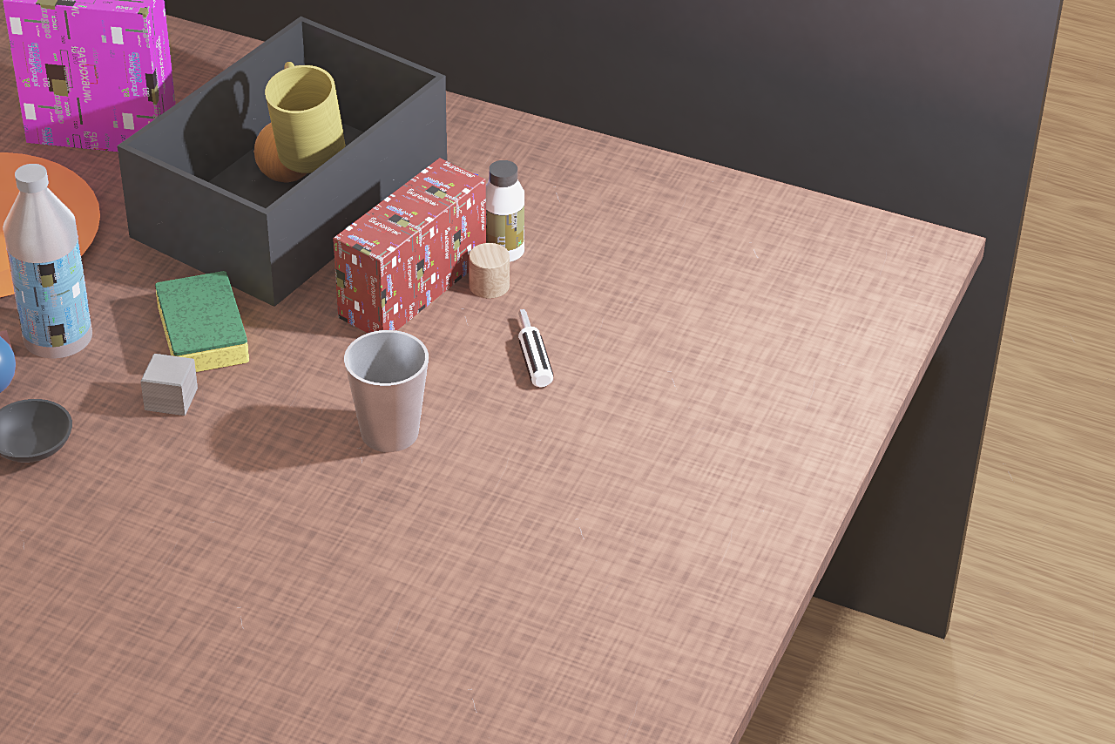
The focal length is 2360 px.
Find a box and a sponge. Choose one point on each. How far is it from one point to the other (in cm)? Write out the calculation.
Box: at (409, 247), depth ≈ 236.8 cm
Sponge: at (202, 321), depth ≈ 237.2 cm
Offset across the image ≈ 22.1 cm
Depth offset = 237.2 − 236.8 = 0.4 cm
Straight-line distance = √(offset across the image² + depth offset²) = √(22.1² + 0.4²) = 22.1 cm
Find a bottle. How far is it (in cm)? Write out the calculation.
Position in the image: (505, 208)
Edge pixels: (505, 160), (505, 247)
Span in the image = 247 − 160 = 87 px
Actual span ≈ 9.5 cm
Depth = focal length × actual span / span in the image = 2360 × 9.5 / 87 = 257.7 cm
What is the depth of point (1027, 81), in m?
2.563
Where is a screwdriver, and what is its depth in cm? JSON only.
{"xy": [534, 353], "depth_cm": 235.8}
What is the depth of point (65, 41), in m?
2.547
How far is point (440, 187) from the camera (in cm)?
242.2
